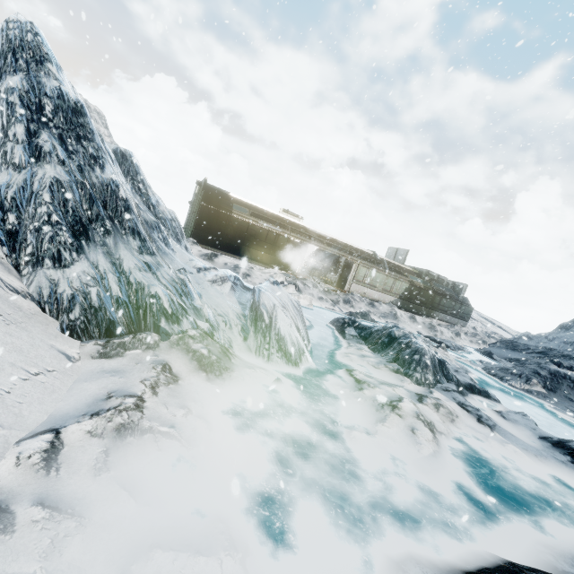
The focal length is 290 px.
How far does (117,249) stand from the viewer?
5516 mm

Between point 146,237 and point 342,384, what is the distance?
541 cm

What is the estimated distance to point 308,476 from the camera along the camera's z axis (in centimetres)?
368

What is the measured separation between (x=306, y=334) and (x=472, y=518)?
532cm

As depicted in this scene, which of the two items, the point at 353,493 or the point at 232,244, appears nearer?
the point at 353,493

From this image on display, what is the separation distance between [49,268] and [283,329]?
4.47 m

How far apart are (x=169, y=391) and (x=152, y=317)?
149 centimetres

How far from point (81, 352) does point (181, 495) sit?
2574 millimetres

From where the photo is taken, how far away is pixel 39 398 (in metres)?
3.03

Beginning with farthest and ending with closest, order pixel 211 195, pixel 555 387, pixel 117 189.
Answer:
1. pixel 211 195
2. pixel 555 387
3. pixel 117 189

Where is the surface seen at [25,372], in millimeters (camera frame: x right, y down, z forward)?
(-2921, 957, 3207)

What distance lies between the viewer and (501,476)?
5.23 m

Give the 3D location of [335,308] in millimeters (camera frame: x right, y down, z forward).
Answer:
(3236, 1395, 19000)

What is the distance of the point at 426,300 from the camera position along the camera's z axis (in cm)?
3047

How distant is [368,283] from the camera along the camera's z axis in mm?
26938

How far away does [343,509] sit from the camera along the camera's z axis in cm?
335

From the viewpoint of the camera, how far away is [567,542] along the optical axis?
387 centimetres

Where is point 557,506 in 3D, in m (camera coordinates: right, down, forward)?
(4.62, 3.75, 4.91)

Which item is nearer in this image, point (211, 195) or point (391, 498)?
point (391, 498)

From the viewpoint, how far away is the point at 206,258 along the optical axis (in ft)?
52.1

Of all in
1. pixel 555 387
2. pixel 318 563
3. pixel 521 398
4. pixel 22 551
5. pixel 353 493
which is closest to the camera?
pixel 22 551

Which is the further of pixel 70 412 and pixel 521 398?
pixel 521 398

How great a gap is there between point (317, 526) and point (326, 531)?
109mm
